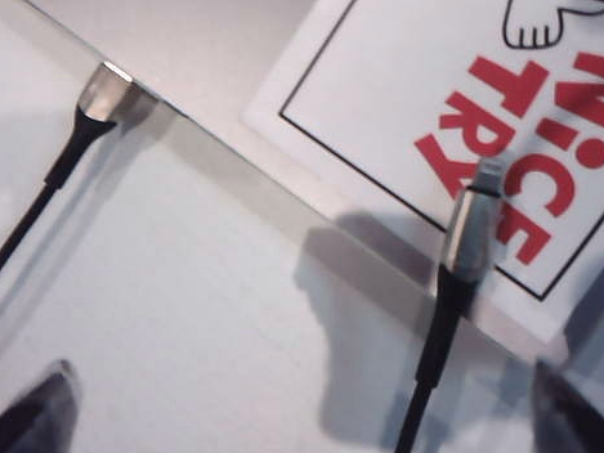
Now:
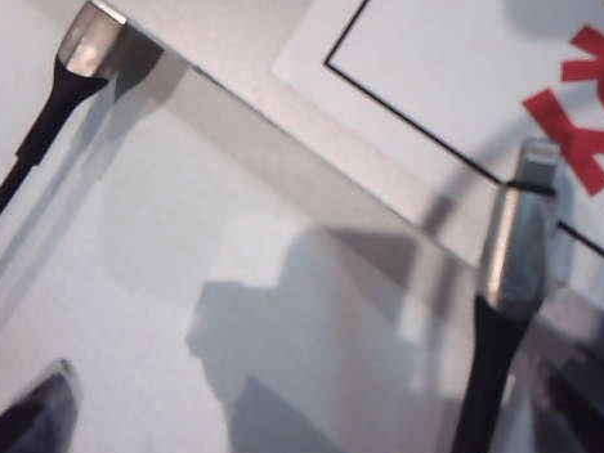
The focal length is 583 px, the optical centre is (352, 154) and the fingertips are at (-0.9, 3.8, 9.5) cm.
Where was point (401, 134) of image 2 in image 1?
[332, 164]
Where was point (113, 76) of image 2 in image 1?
[121, 120]
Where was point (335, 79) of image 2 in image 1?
[286, 125]
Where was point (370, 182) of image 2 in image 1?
[312, 199]
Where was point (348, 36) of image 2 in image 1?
[295, 95]
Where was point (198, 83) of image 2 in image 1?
[187, 125]
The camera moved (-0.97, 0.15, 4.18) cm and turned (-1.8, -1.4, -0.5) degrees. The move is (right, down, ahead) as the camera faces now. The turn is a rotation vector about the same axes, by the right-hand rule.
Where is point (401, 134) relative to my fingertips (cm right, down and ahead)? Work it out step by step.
Same point in image 1: (332, 164)
Lens distortion: small
With the camera's turn undone = (332, 164) rotated by (1.8, 1.4, 0.5) degrees = (346, 146)
Shift in x = 346 - 401 = -55 px
Pixels from centre = 346 - 352 = -6 px
Depth = (focal length * move right - pixels from centre * move ahead) / shift = (583 * (-0.97) - (-6) * 4.18) / (-55) = (-565.51 - (-25.08)) / (-55) = -540.43 / (-55) = 9.8 cm
Right of the camera = (x - centre x) * depth / focal length = (401 - 352) * 9.8 / 583 = 0.8 cm
Down from the camera = (y - centre y) * depth / focal length = (134 - 154) * 9.8 / 583 = -0.3 cm
From the fingertips = (right, down, depth) - fingertips = (0.8, -0.3, 9.8) - (-0.9, 3.8, 9.5) = (1.7, -4.1, 0.3) cm
If I closed now, would that point be between the fingertips? no
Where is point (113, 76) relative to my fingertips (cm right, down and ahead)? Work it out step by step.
Same point in image 1: (121, 120)
Lens distortion: small
With the camera's turn undone = (121, 120) rotated by (1.8, 1.4, 0.5) degrees = (137, 100)
Shift in x = 137 - 113 = 24 px
Pixels from centre = 137 - 352 = -215 px
Depth = (focal length * move right - pixels from centre * move ahead) / shift = (583 * (-0.97) - (-215) * 4.18) / 24 = (-565.51 - (-898.7)) / 24 = 333.19 / 24 = 13.9 cm
Right of the camera = (x - centre x) * depth / focal length = (113 - 352) * 13.9 / 583 = -5.7 cm
Down from the camera = (y - centre y) * depth / focal length = (76 - 154) * 13.9 / 583 = -1.9 cm
From the fingertips = (right, down, depth) - fingertips = (-5.7, -1.9, 13.9) - (-0.9, 3.8, 9.5) = (-4.8, -5.7, 4.4) cm
If I closed now, would that point be between the fingertips? no
